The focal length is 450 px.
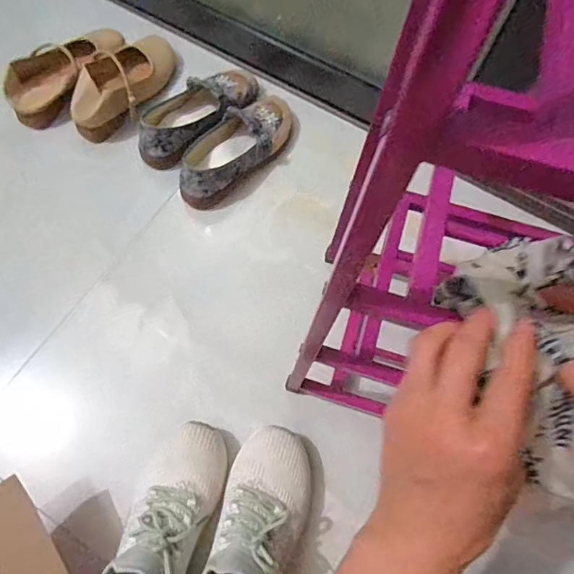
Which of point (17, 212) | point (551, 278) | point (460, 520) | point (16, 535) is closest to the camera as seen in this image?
point (460, 520)

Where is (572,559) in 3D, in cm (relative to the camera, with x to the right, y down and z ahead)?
(35.6, 34.1, 57.4)

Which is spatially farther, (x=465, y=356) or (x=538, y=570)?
(x=538, y=570)

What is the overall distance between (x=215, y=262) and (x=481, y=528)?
51.0 cm

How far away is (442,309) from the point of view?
290 mm

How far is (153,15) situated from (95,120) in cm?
30.6

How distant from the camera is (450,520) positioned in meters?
0.227

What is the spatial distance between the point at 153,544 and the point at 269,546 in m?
0.115

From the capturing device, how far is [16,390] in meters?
0.608

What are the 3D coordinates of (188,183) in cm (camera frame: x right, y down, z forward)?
(-15.1, -15.7, 68.0)

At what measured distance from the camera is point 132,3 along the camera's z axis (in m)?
0.861

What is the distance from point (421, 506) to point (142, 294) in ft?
1.657

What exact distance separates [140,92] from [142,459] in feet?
1.996

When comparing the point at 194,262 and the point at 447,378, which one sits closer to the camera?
the point at 447,378

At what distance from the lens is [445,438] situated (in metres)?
0.219

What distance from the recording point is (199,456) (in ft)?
1.733

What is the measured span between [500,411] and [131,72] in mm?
784

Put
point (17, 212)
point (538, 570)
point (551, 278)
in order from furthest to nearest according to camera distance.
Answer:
point (17, 212) > point (538, 570) > point (551, 278)

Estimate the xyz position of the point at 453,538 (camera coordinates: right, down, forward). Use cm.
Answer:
(8.4, 12.7, 22.9)

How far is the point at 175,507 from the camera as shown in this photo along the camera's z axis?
1.579 ft

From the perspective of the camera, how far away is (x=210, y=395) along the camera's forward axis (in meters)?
0.624

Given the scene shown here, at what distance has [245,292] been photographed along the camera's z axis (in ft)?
2.159

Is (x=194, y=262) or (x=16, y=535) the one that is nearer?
(x=16, y=535)
